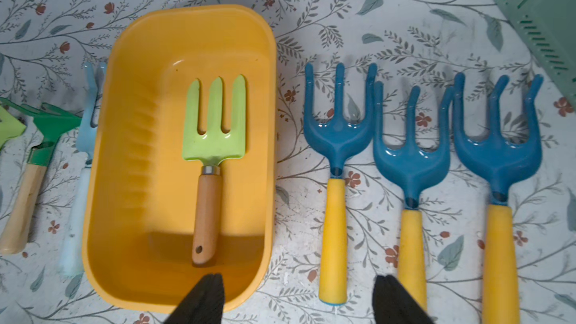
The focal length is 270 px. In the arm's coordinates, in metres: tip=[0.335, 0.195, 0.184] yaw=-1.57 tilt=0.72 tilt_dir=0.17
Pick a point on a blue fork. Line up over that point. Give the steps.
Blue fork: pixel (337, 138)
Going straight down, the gripper lands at: (328, 239)
Error right in the picture ≈ 0.010 m
Error up in the picture ≈ 0.091 m
Picture right, in the arm's axes = (cos(yaw), sin(yaw)) = (cos(-1.57), sin(-1.57)) = (0.001, -1.000)
Picture up, in the arm's axes = (-sin(yaw), cos(yaw)) = (1.000, 0.001)
Move = error right × picture right + error up × picture up = 0.010 × (0.001, -1.000) + 0.091 × (1.000, 0.001) = (0.091, -0.010) m
Target = tip + move = (0.335, 0.195) + (0.091, -0.010) = (0.426, 0.185) m
Distance to move = √(0.091² + (-0.010)²) = 0.092 m
Lined up before moving (within 0.02 m)? 0.092 ≥ 0.02, so no
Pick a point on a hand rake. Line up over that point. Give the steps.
Hand rake: pixel (414, 168)
Going straight down, the gripper lands at: (328, 239)
Error right in the picture ≈ 0.083 m
Error up in the picture ≈ 0.062 m
Picture right, in the arm's axes = (cos(yaw), sin(yaw)) = (cos(-1.57), sin(-1.57)) = (0.001, -1.000)
Picture up, in the arm's axes = (-sin(yaw), cos(yaw)) = (1.000, 0.001)
Move = error right × picture right + error up × picture up = 0.083 × (0.001, -1.000) + 0.062 × (1.000, 0.001) = (0.062, -0.083) m
Target = tip + move = (0.335, 0.195) + (0.062, -0.083) = (0.397, 0.112) m
Distance to move = √(0.062² + (-0.083)²) = 0.104 m
Lined up before moving (within 0.02 m)? 0.104 ≥ 0.02, so no
